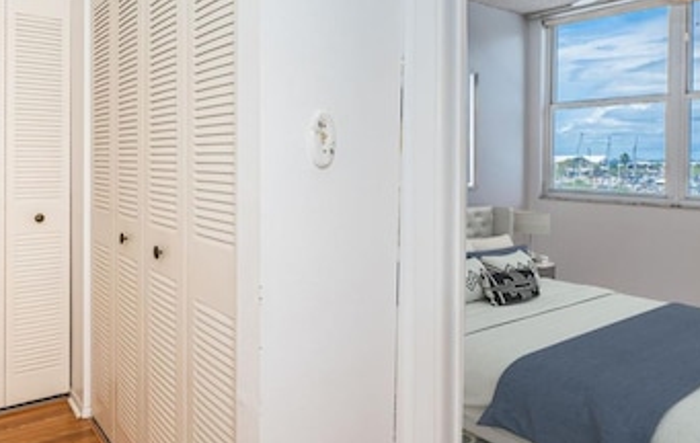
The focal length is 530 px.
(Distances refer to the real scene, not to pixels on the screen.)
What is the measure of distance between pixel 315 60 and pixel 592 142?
4463 mm

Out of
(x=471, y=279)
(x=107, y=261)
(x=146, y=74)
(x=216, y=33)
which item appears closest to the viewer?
(x=216, y=33)

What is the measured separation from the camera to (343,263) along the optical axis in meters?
1.32

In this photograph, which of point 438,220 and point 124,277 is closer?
point 438,220

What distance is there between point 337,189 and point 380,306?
33cm

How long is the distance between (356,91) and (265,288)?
517 mm

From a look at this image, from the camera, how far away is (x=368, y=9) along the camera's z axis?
1298 millimetres

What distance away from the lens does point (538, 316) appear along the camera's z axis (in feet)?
10.3

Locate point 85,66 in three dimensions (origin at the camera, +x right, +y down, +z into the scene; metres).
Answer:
(-1.24, -0.72, 2.26)

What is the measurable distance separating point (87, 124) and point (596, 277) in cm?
433

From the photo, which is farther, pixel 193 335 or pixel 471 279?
pixel 471 279

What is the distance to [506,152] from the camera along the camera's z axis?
16.8 feet

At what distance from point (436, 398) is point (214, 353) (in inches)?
22.3

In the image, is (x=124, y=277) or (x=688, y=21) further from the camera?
(x=688, y=21)

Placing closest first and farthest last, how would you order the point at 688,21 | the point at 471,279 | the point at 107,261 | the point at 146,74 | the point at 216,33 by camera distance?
the point at 216,33, the point at 146,74, the point at 107,261, the point at 471,279, the point at 688,21

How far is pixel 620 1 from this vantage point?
4.69 m

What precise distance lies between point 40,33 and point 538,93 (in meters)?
4.34

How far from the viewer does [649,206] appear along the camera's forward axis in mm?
4742

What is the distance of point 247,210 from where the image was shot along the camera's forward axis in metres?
1.21

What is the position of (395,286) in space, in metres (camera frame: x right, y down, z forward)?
(0.10, 0.16, 1.44)

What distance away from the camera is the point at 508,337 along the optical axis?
2.81m

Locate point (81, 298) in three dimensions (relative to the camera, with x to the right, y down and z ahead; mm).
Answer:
(-1291, 370, 2411)

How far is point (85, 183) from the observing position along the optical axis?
7.71 feet
